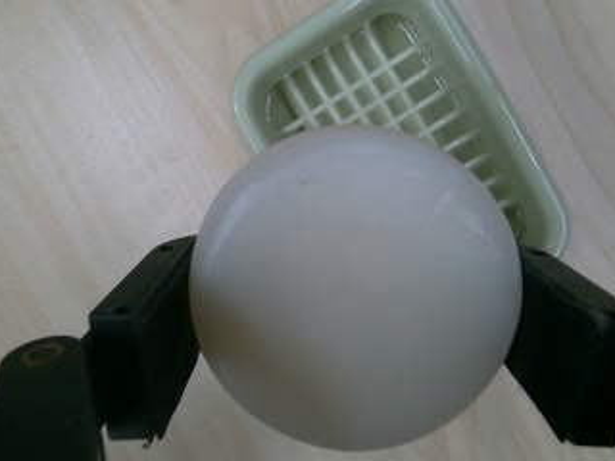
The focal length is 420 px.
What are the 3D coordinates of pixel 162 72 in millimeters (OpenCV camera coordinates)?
(-63, -69, 179)

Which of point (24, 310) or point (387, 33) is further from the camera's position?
point (24, 310)

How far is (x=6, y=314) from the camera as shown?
0.196 meters

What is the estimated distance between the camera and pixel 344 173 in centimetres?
7.2

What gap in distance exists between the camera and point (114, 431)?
7.0 centimetres

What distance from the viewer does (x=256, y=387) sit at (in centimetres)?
7.9

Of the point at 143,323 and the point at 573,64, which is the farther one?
the point at 573,64

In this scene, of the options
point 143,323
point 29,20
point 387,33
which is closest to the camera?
point 143,323

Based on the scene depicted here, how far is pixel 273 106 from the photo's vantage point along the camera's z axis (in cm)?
15.8

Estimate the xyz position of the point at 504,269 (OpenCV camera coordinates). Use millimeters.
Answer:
(36, 7, 77)

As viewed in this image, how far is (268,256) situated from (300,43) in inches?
3.81

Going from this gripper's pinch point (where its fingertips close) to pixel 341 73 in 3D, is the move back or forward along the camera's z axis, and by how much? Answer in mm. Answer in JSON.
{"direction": "forward", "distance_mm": 43}

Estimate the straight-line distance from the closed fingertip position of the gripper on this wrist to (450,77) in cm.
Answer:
8.2

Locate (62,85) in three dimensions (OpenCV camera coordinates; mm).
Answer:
(-109, -64, 183)

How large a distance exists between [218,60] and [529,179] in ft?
0.431

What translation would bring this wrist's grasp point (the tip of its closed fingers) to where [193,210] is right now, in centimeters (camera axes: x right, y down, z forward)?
(-5.8, -1.8, 7.2)

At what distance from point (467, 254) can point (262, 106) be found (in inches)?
3.92

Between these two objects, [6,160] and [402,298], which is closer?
[402,298]

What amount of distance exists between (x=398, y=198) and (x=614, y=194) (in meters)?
0.150

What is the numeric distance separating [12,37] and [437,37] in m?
0.180

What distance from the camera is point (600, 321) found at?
0.065 meters

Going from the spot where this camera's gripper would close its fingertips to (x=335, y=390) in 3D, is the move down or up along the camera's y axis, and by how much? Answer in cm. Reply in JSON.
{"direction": "down", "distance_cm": 2.1}

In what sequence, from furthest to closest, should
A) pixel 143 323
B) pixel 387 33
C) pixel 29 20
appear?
1. pixel 29 20
2. pixel 387 33
3. pixel 143 323

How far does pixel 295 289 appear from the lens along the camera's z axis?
0.244ft

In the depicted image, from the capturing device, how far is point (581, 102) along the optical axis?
16.8 centimetres

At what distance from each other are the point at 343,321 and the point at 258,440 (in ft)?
0.495

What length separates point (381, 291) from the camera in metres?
0.073
